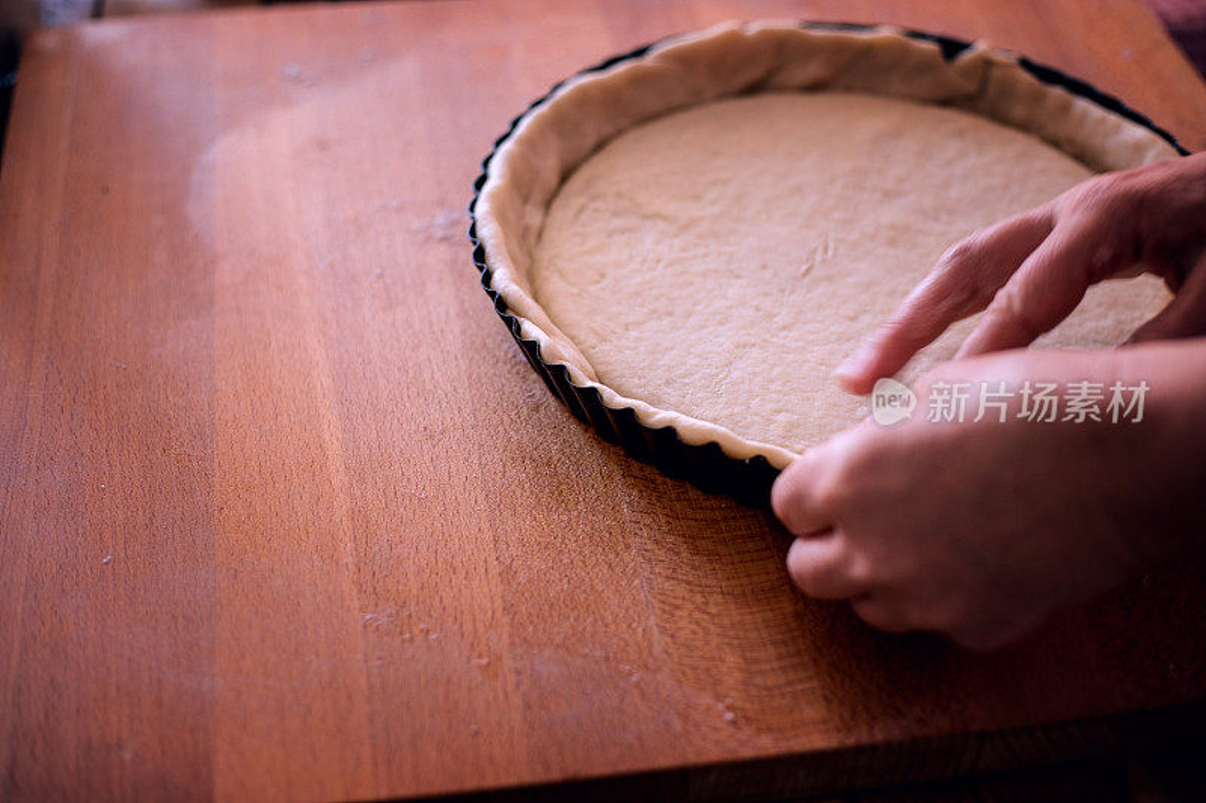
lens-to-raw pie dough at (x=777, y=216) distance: 21 in.
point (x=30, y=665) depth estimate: 18 in.
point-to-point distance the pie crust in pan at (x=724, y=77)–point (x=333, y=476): 9 in.
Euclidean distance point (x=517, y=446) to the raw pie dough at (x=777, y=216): 5 in.
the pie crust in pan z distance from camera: 23 in.
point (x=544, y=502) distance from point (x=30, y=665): 7 in.
